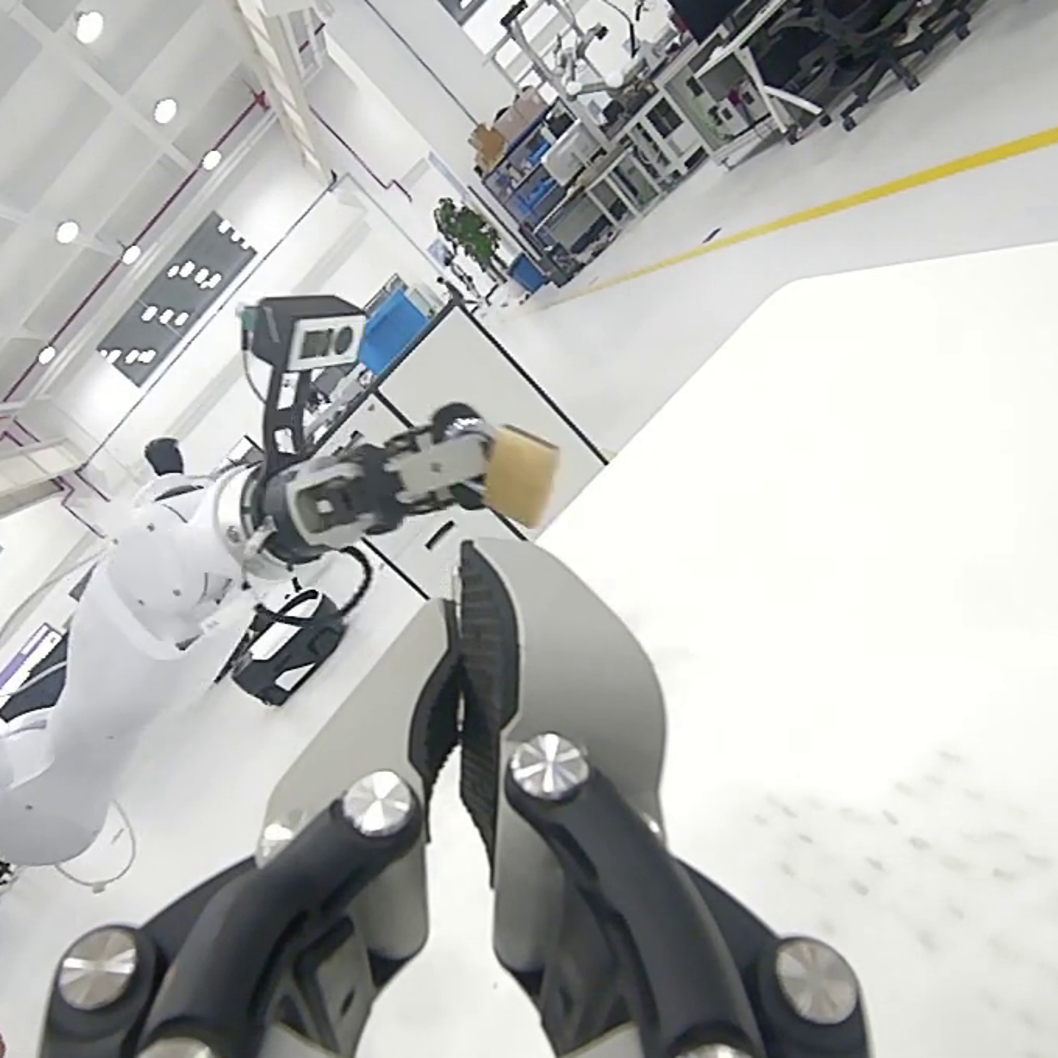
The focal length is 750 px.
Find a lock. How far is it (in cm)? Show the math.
Location: (523, 476)
Endpoints: (507, 521), (533, 436)
Apparent size = √((533 - 507)² + (521 - 436)²) = 89 px
Physical size ≈ 4.4 cm
Depth = focal length · physical size / apparent size = 750 · 4.4 / 89 = 37.1 cm
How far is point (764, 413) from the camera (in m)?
0.566
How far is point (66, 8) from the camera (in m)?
3.903
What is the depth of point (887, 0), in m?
3.634
